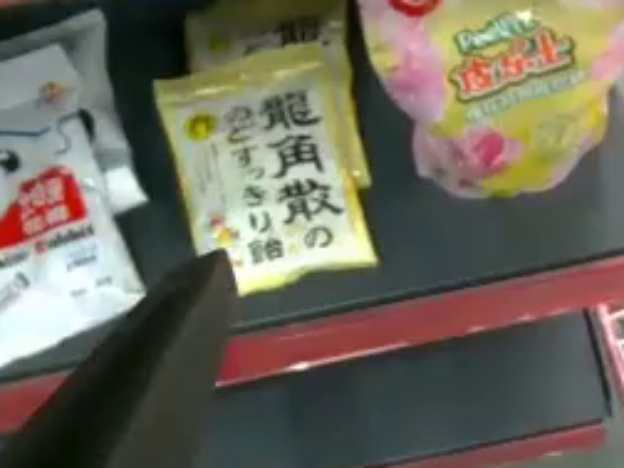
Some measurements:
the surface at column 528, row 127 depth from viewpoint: 0.543 m
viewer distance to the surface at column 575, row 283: 0.586 m
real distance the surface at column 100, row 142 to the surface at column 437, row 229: 0.264 m
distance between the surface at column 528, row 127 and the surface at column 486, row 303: 0.137 m
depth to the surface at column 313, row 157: 0.627 m
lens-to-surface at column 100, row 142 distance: 0.670 m
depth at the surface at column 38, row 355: 0.635 m
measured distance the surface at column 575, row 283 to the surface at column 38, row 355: 0.397 m
